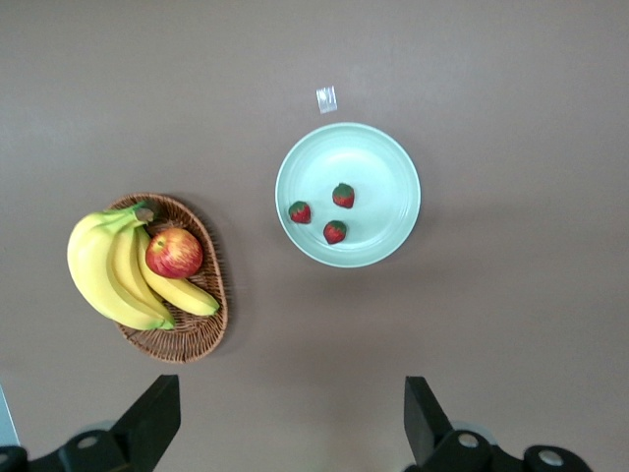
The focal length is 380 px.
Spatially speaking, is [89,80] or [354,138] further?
[89,80]

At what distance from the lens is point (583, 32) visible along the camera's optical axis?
45.2 centimetres

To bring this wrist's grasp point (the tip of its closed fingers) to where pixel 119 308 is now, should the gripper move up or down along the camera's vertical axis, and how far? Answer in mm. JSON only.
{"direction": "down", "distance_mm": 33}

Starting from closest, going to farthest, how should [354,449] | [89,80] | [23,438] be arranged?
[89,80], [354,449], [23,438]

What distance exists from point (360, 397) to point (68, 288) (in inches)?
21.01

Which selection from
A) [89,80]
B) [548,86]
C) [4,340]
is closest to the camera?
[548,86]

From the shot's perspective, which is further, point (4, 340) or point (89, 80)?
point (4, 340)

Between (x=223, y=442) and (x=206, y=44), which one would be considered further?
(x=223, y=442)

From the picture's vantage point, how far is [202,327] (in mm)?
618

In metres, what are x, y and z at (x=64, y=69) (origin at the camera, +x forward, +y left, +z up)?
(0.563, 0.378, 0.255)

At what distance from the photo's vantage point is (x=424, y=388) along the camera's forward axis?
13.7 centimetres

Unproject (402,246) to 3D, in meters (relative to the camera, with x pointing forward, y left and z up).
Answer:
(0.548, -0.122, -0.009)

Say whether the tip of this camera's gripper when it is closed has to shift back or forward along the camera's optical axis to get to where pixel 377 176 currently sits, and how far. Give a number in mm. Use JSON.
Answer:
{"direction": "forward", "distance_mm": 363}

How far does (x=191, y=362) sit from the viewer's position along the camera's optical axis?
0.654 metres

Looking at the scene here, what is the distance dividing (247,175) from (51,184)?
33.3cm

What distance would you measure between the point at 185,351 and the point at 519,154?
0.579 m

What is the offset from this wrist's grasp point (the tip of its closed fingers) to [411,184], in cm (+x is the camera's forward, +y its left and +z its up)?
(34.6, -13.6, 13.7)

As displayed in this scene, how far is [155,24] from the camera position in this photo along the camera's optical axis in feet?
1.726

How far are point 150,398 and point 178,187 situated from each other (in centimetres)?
49.6

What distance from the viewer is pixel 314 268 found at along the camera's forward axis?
22.76 inches

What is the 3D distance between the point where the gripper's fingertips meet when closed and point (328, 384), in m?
0.490

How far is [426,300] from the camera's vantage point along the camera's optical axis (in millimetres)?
562

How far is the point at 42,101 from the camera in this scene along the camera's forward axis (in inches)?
22.86

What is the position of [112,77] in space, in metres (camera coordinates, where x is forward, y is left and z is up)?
(0.554, 0.301, 0.239)

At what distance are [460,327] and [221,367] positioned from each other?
394 mm

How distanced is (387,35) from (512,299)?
0.399 metres

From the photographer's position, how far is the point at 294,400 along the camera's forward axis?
0.640 metres
